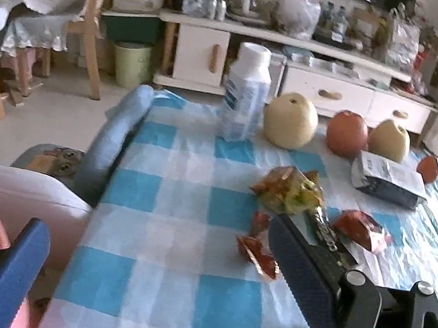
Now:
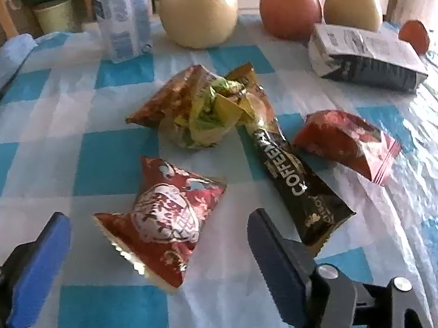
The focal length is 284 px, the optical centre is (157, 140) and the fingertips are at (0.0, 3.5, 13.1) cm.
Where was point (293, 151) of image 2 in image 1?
[332, 228]
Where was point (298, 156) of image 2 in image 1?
[334, 231]
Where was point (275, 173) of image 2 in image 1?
[321, 237]
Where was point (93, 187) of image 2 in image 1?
[221, 221]
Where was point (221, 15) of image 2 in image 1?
[306, 132]
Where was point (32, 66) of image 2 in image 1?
[159, 119]
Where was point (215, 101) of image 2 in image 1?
[303, 191]
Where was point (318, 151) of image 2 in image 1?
[345, 232]
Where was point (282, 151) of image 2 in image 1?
[327, 227]
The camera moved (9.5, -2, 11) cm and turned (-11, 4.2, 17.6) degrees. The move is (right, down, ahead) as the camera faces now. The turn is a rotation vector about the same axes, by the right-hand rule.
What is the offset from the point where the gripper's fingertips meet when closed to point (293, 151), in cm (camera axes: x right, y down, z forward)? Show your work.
Same point in image 1: (332, 228)
Lens distortion: too large to triangulate
Depth ≈ 16.3 cm
Right of the camera ≈ 8.5 cm
Down from the camera ≈ 0.7 cm
Offset = (right, down, depth) - fingertips = (8.5, 0.7, 16.3) - (0.0, 3.5, 13.1) = (8.5, -2.8, 3.2) cm
Would the fingertips close on that exact spot? no
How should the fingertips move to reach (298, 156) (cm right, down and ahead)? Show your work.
Same point in image 1: (334, 231)
Lens distortion: too large to triangulate
Depth ≈ 15.7 cm
Right of the camera ≈ 8.5 cm
Down from the camera ≈ 1.0 cm
Offset = (right, down, depth) - fingertips = (8.5, 1.0, 15.7) - (0.0, 3.5, 13.1) = (8.5, -2.5, 2.6) cm
Would the fingertips close on that exact spot? no
